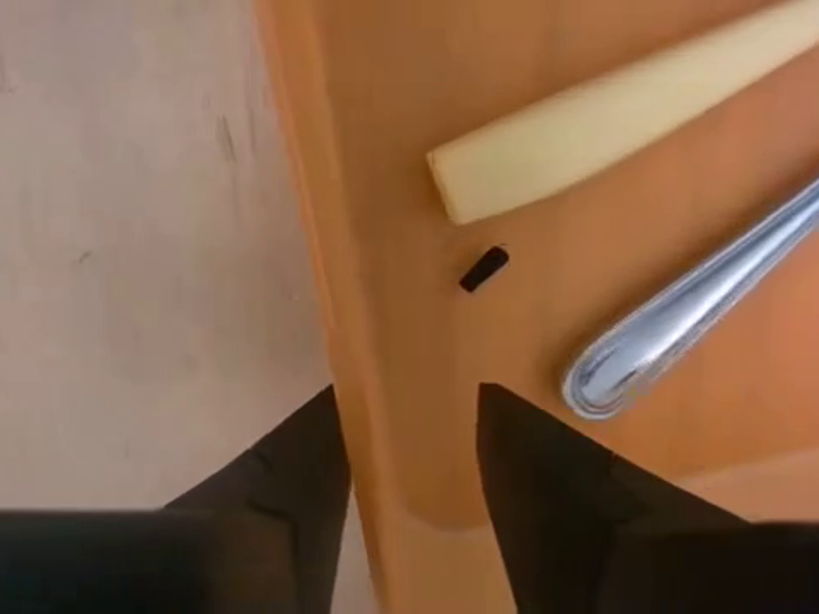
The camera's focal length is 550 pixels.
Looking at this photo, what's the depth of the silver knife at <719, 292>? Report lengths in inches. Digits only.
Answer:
5.4
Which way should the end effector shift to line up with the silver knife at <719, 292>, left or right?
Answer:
right
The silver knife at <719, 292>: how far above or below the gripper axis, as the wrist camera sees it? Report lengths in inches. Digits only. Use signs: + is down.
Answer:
-0.5
